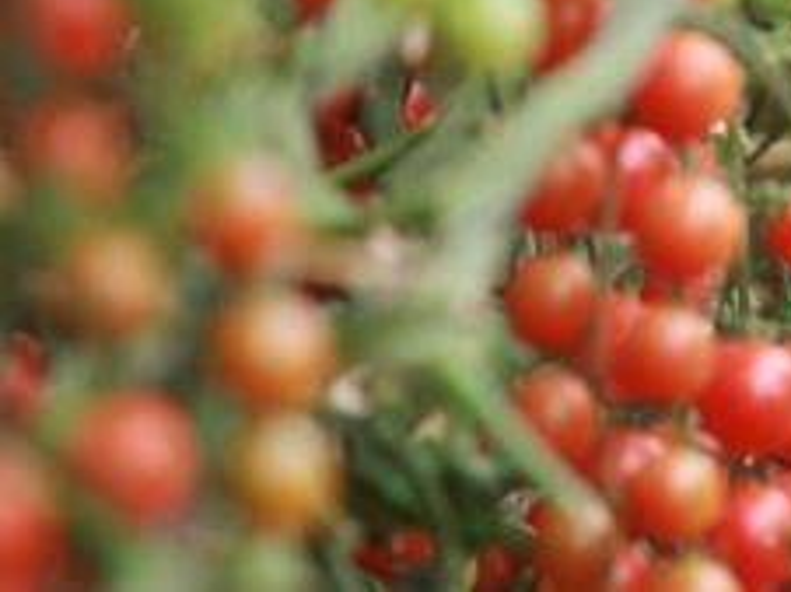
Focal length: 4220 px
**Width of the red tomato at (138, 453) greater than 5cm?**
No

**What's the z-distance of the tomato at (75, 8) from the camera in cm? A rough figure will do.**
77

